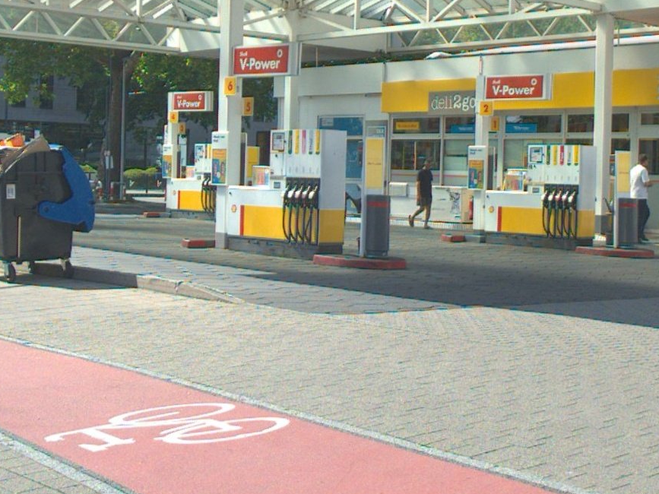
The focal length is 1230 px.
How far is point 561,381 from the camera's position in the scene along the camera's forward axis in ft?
26.8

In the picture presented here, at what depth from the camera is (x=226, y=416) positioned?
7.19m

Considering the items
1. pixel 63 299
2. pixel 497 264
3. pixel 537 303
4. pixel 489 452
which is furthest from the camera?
pixel 497 264

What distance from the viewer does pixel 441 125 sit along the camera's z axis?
1309 inches

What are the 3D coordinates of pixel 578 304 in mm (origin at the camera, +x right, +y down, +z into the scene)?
(2693, 587, 13404)

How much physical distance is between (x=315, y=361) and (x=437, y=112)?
80.3 ft

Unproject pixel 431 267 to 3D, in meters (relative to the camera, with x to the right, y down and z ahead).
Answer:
(1.53, 0.29, 18.56)

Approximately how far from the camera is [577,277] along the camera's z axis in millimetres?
17713

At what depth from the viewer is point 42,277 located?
14.5m

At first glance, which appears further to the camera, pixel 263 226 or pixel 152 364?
pixel 263 226

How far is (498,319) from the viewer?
1144 cm

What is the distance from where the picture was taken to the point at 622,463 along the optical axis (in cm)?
620

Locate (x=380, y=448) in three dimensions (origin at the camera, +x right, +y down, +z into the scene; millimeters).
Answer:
(270, 1023, 6637)

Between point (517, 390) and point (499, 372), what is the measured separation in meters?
0.62

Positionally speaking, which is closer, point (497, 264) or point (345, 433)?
point (345, 433)

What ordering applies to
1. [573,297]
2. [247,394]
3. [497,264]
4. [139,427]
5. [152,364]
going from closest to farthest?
[139,427] → [247,394] → [152,364] → [573,297] → [497,264]

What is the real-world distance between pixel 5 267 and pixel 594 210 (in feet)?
58.4

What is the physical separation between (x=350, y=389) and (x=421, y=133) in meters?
26.2

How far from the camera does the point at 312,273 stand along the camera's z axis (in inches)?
649

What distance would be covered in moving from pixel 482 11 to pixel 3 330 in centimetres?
2752

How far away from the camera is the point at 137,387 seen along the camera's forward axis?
809cm

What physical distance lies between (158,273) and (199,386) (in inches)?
298

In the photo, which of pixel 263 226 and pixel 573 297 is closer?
pixel 573 297
